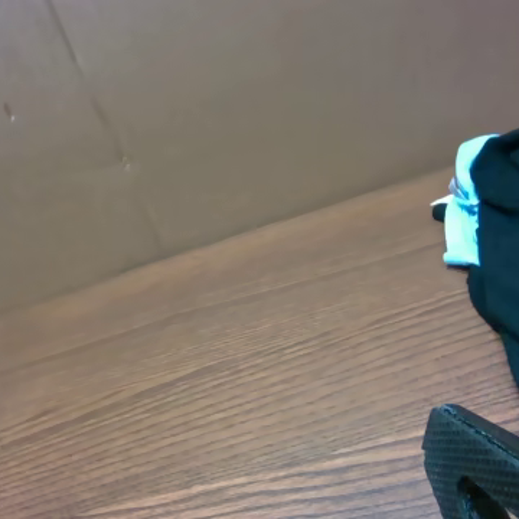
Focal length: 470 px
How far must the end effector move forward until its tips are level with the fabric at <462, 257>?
About 29.7 cm.
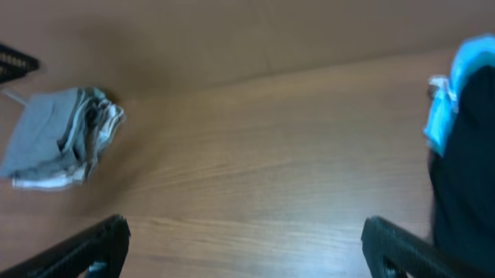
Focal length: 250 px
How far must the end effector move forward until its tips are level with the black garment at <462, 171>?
About 24.5 cm.
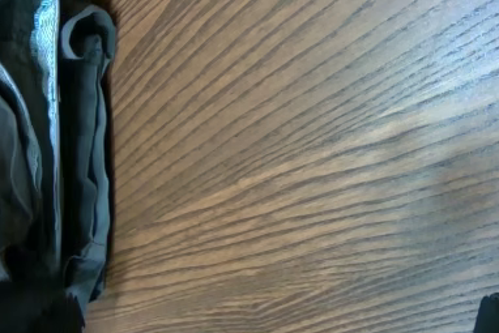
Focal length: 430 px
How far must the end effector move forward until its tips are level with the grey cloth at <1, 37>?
About 21.8 cm.
